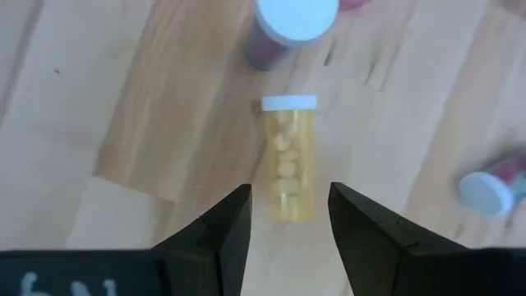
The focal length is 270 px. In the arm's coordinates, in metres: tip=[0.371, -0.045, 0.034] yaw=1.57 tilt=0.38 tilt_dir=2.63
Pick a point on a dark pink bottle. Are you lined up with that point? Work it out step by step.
Dark pink bottle: at (288, 25)
Going straight down, the gripper lands at: (274, 181)
Offset right in the picture ≈ -0.009 m (measured in the arm's xy plane; from this camera angle, the point appears right of the landing spot)
Offset up in the picture ≈ 0.058 m
Picture right, in the arm's axes = (cos(yaw), sin(yaw)) = (cos(1.57), sin(1.57)) = (0.001, 1.000)
Picture up, in the arm's axes = (-sin(yaw), cos(yaw)) = (-1.000, 0.001)
Move = offset right × picture right + offset up × picture up = -0.009 × (0.001, 1.000) + 0.058 × (-1.000, 0.001) = (-0.058, -0.009) m
New position = tip + move = (0.371, -0.045) + (-0.058, -0.009) = (0.313, -0.054) m
Distance to move = √((-0.058)² + (-0.009)²) = 0.059 m
Lined up (within 0.02 m)? 0.059 ≥ 0.02, so no
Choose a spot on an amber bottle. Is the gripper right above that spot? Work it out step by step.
Amber bottle: at (288, 159)
Going straight down, the gripper lands at: (274, 181)
Offset right in the picture ≈ 0.006 m
Offset up in the picture ≈ 0.012 m
Picture right, in the arm's axes = (cos(yaw), sin(yaw)) = (cos(1.57), sin(1.57)) = (0.001, 1.000)
Picture up, in the arm's axes = (-sin(yaw), cos(yaw)) = (-1.000, 0.001)
Move = offset right × picture right + offset up × picture up = 0.006 × (0.001, 1.000) + 0.012 × (-1.000, 0.001) = (-0.012, 0.006) m
New position = tip + move = (0.371, -0.045) + (-0.012, 0.006) = (0.359, -0.039) m
Distance to move = √((-0.012)² + 0.006²) = 0.013 m
Lined up (within 0.02 m)? 0.013 < 0.02, so yes
